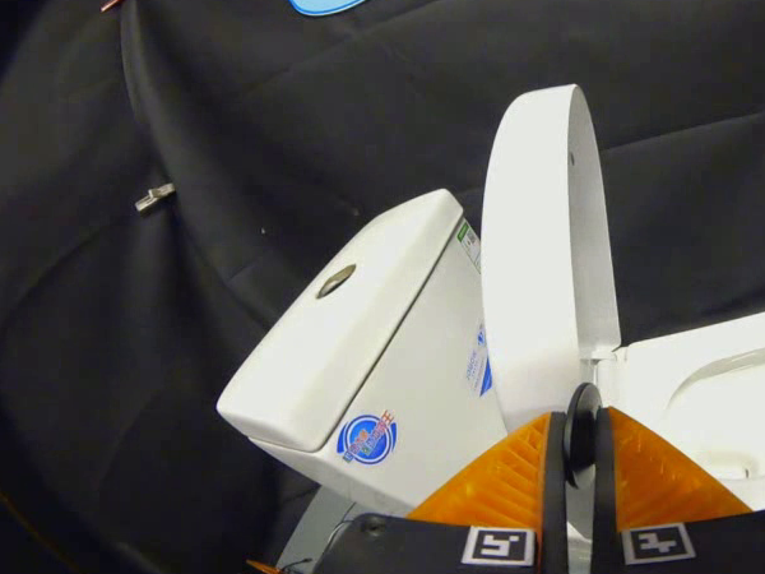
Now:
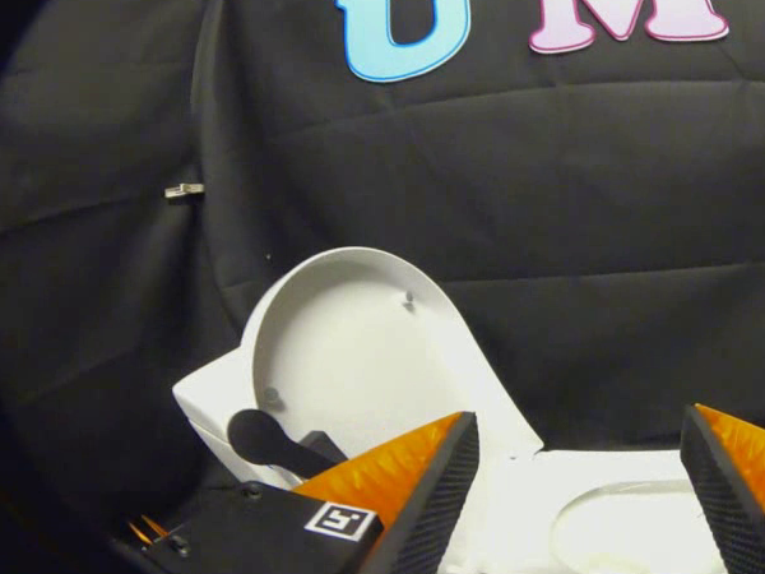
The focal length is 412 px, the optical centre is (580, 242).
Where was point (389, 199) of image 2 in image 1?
[380, 124]
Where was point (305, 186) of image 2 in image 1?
[283, 142]
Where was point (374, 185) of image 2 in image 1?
[359, 115]
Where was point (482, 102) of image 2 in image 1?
[456, 0]
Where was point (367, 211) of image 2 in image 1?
[357, 140]
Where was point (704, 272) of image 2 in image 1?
[727, 128]
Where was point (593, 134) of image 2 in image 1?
[584, 8]
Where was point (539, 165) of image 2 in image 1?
[535, 48]
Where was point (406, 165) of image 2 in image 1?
[388, 84]
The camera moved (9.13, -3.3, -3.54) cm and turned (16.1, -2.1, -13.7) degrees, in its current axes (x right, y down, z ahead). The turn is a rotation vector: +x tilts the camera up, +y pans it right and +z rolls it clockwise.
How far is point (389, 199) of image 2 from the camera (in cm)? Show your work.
Same point in image 1: (380, 124)
Lens distortion: too large to triangulate
Depth ≈ 78.3 cm
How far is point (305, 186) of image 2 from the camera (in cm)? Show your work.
Same point in image 1: (283, 142)
Lens distortion: too large to triangulate
Depth ≈ 79.5 cm
